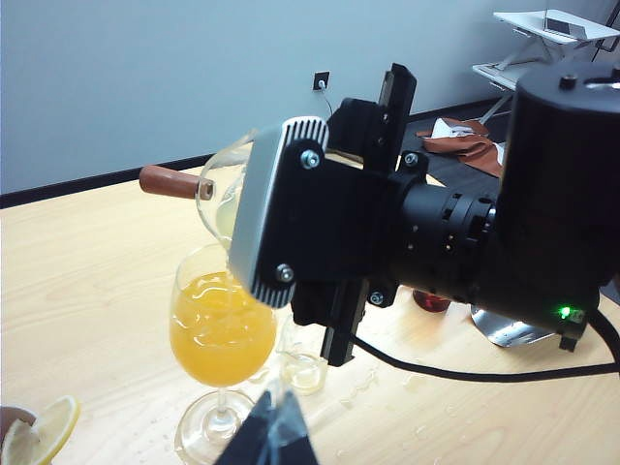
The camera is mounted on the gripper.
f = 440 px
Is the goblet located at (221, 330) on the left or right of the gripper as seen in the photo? Looks like left.
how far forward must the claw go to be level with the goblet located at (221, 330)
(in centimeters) 16 centimeters ahead.
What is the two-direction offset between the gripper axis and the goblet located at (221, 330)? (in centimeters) Move 6 centimeters left and 12 centimeters down.
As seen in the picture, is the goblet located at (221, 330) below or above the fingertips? The goblet located at (221, 330) appears above the fingertips in the picture.
